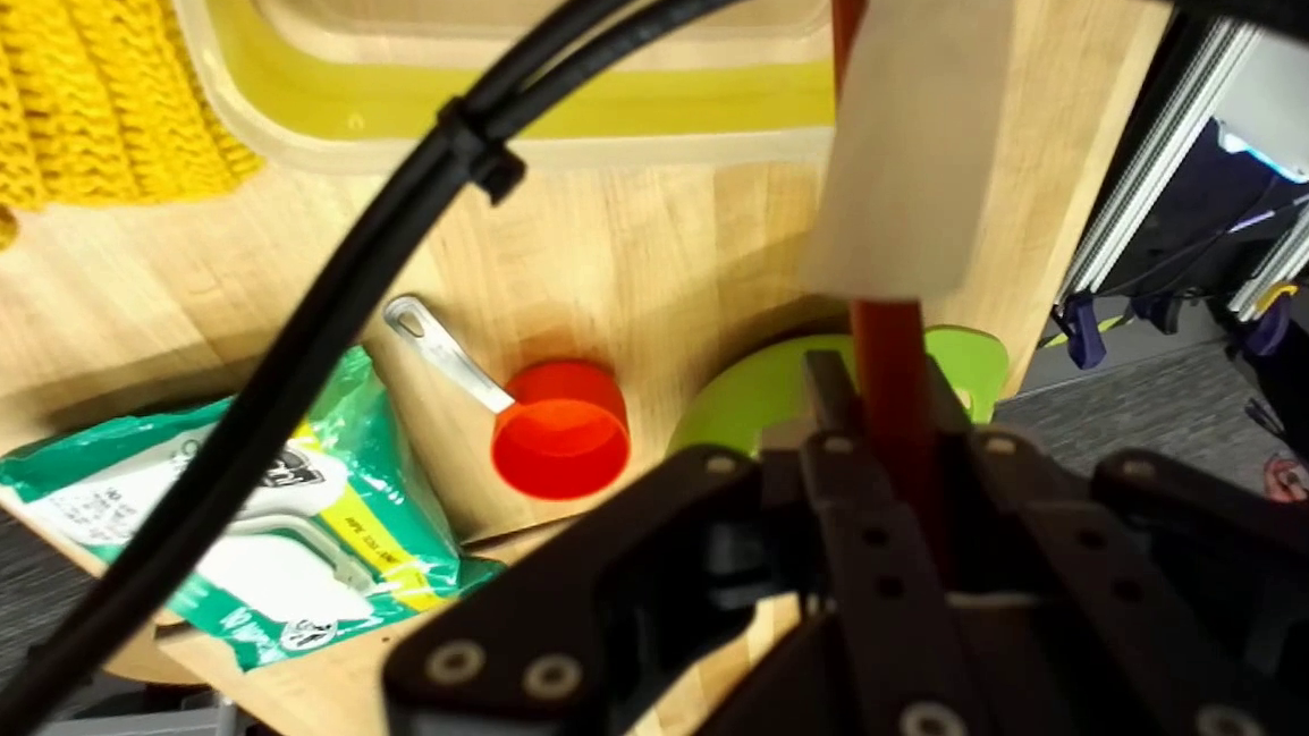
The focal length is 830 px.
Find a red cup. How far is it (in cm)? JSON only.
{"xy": [562, 433], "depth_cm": 46.3}
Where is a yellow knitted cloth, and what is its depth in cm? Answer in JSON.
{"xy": [113, 136], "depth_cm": 27.4}
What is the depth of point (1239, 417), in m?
3.721
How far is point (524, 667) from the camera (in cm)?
8.4
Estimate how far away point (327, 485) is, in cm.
39.6
